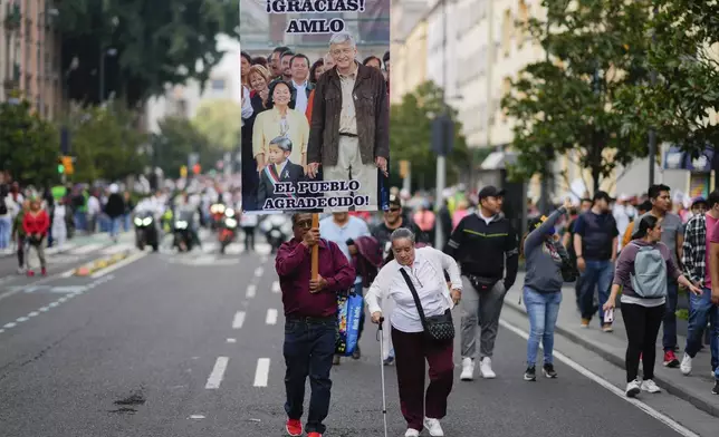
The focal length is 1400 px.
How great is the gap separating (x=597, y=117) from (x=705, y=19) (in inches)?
379

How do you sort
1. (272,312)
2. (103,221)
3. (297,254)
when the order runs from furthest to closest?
(103,221) → (272,312) → (297,254)

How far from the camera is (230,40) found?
6725cm

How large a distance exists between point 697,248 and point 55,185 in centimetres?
3701

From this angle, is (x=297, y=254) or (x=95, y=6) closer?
(x=297, y=254)

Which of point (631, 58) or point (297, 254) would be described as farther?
point (631, 58)

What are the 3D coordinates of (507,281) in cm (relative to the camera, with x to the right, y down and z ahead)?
(145, 62, 1375)

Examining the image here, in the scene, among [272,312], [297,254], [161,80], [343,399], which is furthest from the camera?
[161,80]

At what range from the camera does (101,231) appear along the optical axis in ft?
192

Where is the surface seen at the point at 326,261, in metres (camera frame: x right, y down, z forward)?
(-0.24, 0.31, 10.12)

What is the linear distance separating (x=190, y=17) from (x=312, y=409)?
57.5 meters

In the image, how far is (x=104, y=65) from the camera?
234 ft

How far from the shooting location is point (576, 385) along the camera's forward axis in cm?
1358

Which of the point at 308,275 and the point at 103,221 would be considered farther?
the point at 103,221

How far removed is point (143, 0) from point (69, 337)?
1941 inches

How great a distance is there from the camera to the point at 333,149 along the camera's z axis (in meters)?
10.3

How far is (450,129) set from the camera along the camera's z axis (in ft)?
112

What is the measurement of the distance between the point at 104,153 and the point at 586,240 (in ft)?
161

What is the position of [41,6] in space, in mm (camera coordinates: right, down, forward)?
(-15076, -10095, 66438)

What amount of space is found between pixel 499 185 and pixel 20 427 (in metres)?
32.7

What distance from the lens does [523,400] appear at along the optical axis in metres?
12.4

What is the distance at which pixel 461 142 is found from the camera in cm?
6431

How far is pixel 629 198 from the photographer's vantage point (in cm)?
3028
